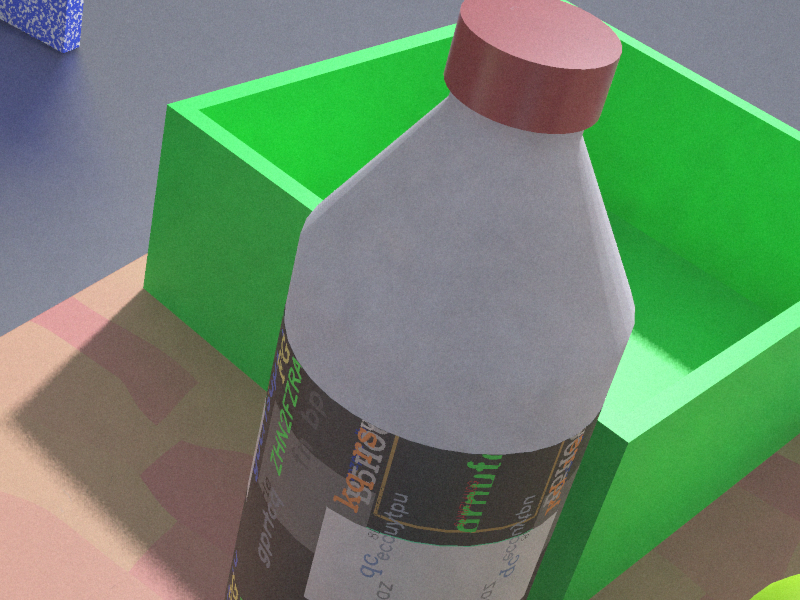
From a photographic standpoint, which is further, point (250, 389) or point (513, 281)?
point (250, 389)

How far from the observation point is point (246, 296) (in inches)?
16.61

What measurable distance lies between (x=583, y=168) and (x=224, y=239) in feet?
0.600

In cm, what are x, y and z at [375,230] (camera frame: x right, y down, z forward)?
(-0.5, -1.3, 26.0)

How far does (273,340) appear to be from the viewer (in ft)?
1.377

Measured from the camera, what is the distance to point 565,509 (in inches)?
14.12

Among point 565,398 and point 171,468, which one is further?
point 171,468

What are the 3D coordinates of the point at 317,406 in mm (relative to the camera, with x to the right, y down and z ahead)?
(-16, 21, 273)

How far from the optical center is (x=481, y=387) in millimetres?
255

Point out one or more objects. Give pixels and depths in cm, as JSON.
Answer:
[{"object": "bottle", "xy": [446, 335], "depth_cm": 25.3}]

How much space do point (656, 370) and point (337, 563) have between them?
218 mm

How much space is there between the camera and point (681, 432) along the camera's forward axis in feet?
1.200

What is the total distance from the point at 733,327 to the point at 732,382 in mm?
138

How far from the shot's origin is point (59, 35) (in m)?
2.483

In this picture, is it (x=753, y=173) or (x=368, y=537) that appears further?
(x=753, y=173)

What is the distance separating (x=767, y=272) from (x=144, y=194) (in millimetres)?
1774

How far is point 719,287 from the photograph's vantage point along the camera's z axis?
0.529 metres

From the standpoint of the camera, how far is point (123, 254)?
206.3 centimetres
